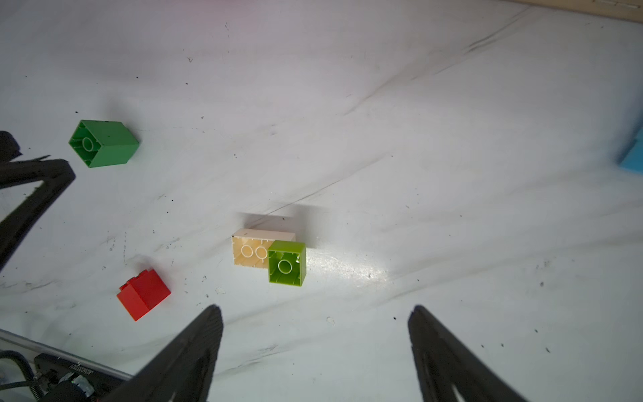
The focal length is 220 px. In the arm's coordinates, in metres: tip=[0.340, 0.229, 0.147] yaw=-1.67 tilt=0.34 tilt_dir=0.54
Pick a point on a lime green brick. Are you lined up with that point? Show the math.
Lime green brick: pixel (103, 143)
Spot straight below the gripper: (344, 221)
Gap right in the picture ≈ -0.231 m
Gap up in the picture ≈ 0.068 m
Picture right, in the arm's axes = (cos(yaw), sin(yaw)) = (cos(-1.67), sin(-1.67)) = (-0.099, -0.995)
Picture up, in the arm's axes = (-sin(yaw), cos(yaw)) = (0.995, -0.099)
Move = gap right × picture right + gap up × picture up = -0.231 × (-0.099, -0.995) + 0.068 × (0.995, -0.099) = (0.091, 0.223) m
Target = tip + move = (0.340, 0.229) + (0.091, 0.223) = (0.431, 0.452) m
Length of the move = √(0.091² + 0.223²) = 0.241 m
Lined up (within 0.02 m)? 0.241 ≥ 0.02, so no
